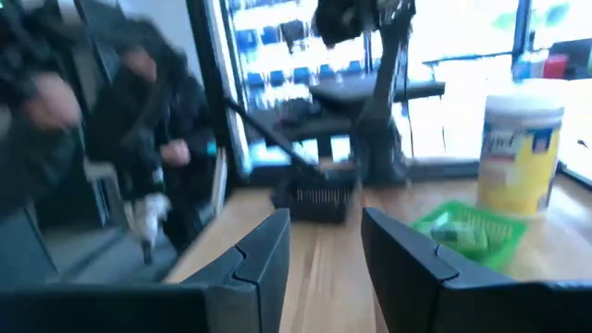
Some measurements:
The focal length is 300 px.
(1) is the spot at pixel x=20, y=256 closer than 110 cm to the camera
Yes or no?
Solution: No
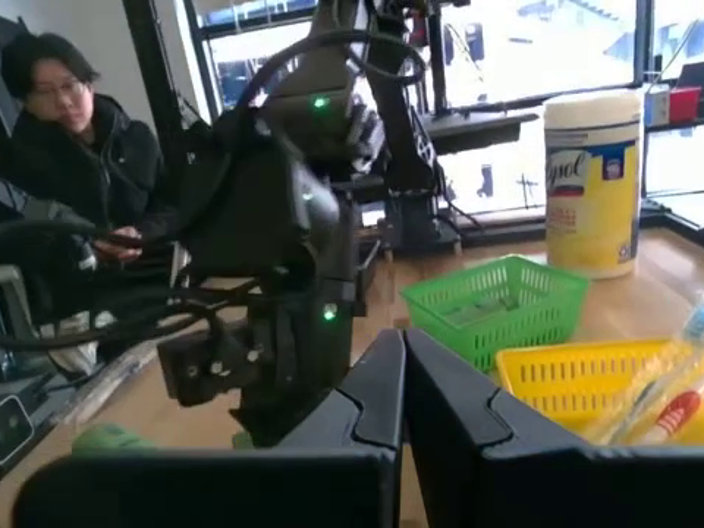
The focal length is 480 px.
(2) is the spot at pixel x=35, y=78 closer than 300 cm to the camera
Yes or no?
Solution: Yes
